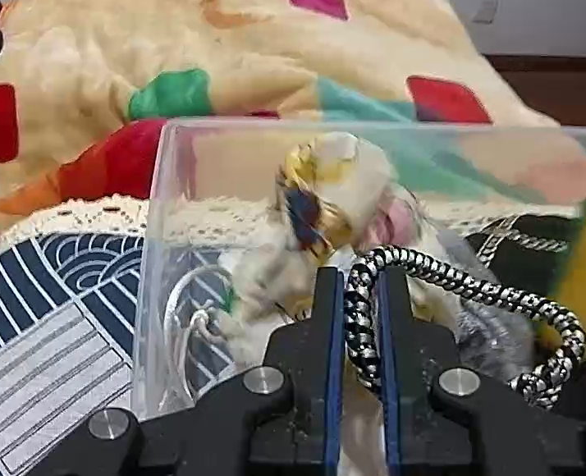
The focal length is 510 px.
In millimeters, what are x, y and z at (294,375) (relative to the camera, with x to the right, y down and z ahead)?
(0, 24, 87)

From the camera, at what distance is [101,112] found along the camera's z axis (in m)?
0.496

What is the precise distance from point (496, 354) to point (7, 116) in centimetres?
52.0

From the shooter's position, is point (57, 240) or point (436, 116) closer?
point (57, 240)

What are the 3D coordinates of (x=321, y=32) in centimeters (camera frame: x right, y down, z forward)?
(3.0, -24.1, 56.0)

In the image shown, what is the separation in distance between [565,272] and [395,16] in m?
0.588

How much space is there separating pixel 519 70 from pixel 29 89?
1.850 metres

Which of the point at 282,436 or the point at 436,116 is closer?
the point at 282,436

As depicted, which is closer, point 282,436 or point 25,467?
point 282,436

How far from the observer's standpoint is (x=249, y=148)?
21.7 cm

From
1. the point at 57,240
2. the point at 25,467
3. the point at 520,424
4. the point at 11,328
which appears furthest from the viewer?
the point at 57,240

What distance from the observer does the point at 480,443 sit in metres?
0.068

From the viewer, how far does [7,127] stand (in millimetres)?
473

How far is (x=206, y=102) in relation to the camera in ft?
1.583

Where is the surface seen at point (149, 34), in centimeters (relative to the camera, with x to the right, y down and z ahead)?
(-17.5, -23.1, 54.4)

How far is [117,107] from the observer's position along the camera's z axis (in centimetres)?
49.8

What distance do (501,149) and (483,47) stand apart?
173.2 cm

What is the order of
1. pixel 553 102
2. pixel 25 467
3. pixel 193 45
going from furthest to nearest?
pixel 553 102
pixel 193 45
pixel 25 467

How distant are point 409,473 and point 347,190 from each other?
81mm

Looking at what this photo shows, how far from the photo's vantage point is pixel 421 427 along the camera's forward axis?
2.98 inches

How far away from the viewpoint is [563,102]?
1.662m

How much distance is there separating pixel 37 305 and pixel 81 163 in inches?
8.97

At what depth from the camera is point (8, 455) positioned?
0.160 metres
